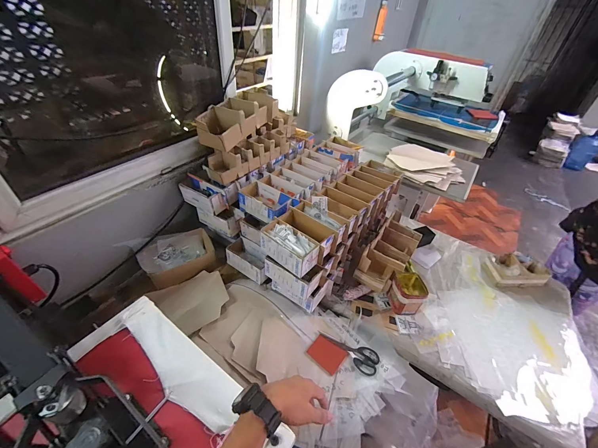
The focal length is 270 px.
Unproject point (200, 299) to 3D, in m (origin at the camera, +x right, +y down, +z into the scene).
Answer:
(-0.298, 0.230, 0.822)

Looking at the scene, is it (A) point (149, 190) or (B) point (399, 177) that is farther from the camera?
(B) point (399, 177)

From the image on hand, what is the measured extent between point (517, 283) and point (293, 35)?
4.277ft

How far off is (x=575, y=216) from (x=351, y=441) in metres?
1.222

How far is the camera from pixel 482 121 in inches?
60.19

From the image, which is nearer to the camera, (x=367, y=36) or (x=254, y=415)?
(x=254, y=415)

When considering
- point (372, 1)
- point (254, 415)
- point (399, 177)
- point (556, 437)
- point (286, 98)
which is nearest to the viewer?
point (254, 415)

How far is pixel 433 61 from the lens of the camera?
1486mm

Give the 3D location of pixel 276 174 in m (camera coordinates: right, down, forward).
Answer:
(-0.084, -0.183, 1.000)

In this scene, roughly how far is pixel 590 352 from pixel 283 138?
2114mm

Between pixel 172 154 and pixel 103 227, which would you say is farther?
pixel 172 154

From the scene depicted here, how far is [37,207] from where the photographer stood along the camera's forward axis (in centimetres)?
64.8

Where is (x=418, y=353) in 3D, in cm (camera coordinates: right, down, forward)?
(33.3, 36.1, 75.7)

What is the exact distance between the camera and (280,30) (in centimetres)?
119.2

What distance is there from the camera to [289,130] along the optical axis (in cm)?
118.2

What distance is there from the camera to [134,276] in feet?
2.978

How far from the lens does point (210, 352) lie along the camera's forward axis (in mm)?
712

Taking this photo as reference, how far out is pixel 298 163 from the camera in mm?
1090

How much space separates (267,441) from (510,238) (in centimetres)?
255.1

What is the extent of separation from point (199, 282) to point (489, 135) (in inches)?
62.00

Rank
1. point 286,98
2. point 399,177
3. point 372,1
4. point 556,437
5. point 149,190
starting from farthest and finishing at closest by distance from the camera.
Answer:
1. point 372,1
2. point 286,98
3. point 399,177
4. point 149,190
5. point 556,437

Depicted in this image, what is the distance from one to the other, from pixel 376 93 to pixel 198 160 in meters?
0.841

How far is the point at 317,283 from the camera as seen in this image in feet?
2.514
